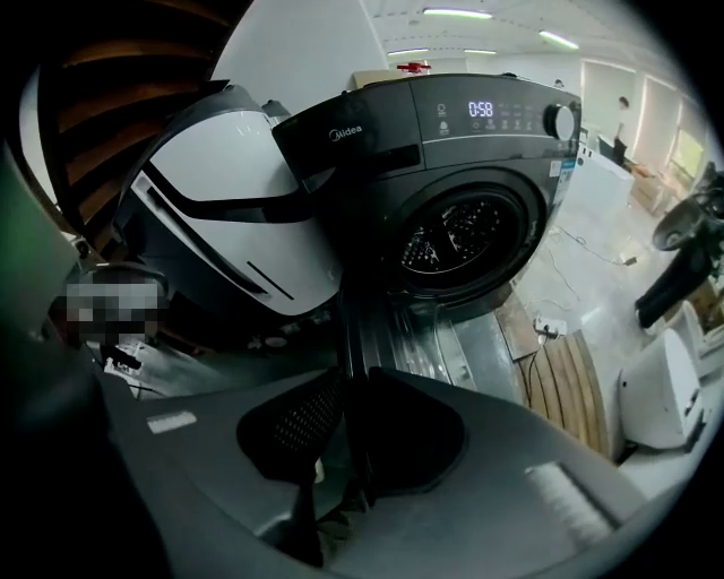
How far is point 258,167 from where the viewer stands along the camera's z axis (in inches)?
14.40

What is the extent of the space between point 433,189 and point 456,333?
0.674 meters

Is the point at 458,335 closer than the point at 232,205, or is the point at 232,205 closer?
the point at 232,205

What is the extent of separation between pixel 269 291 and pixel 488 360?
969mm

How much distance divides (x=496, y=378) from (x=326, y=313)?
0.871 m

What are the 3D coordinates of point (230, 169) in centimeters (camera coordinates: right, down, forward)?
(-33.0, -29.4, 32.2)

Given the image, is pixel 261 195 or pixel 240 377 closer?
pixel 261 195

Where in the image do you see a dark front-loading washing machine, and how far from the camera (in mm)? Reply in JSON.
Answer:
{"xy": [453, 147], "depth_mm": 196}

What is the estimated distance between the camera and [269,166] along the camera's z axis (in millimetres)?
386

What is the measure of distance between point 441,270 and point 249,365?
124.9cm

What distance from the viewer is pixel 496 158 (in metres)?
0.199

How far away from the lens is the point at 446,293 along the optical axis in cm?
57.7

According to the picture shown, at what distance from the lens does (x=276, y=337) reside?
898 mm

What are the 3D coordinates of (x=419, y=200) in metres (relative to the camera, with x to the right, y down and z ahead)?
(0.105, -0.149, 0.277)

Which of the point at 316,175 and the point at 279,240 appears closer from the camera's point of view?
the point at 316,175

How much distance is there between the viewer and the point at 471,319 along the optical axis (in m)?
0.719

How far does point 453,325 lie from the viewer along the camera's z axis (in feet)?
2.397

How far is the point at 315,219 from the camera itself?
0.550 m
